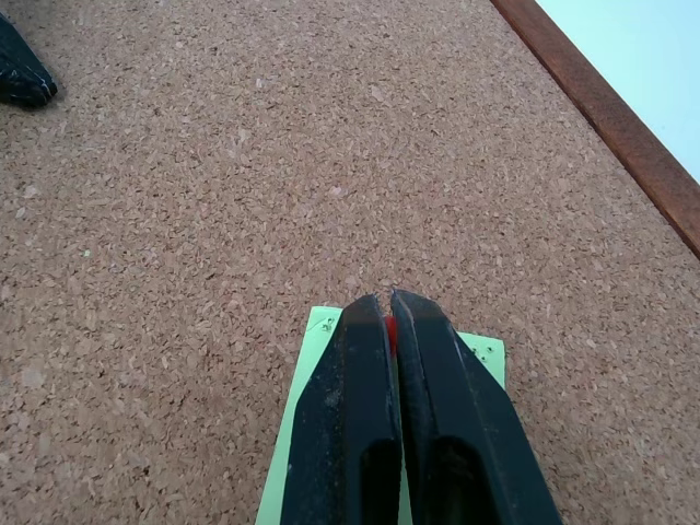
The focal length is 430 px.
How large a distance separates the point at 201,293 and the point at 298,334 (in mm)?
26

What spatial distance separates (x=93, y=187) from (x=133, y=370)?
0.056 metres

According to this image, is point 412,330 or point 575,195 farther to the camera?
point 575,195

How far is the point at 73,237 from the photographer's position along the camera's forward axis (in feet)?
0.366

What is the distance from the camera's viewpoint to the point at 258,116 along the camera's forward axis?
5.46 inches

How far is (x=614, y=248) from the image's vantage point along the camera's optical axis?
125mm

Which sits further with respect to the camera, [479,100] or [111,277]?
[479,100]

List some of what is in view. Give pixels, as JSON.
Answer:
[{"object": "green note", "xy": [286, 446]}, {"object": "red pushpin", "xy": [391, 336]}]

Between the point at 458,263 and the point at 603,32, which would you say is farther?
the point at 603,32

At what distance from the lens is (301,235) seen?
118 millimetres

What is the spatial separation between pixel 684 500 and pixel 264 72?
167mm

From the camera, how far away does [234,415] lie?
9.4 cm

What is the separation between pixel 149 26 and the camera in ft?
0.516

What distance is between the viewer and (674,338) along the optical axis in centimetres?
11.2

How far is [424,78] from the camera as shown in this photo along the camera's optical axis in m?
0.156

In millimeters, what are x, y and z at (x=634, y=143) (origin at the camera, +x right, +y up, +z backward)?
(100, 42, -146)

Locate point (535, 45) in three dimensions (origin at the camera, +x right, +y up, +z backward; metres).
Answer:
(0.077, 0.089, -0.171)

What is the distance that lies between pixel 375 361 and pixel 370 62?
126 mm
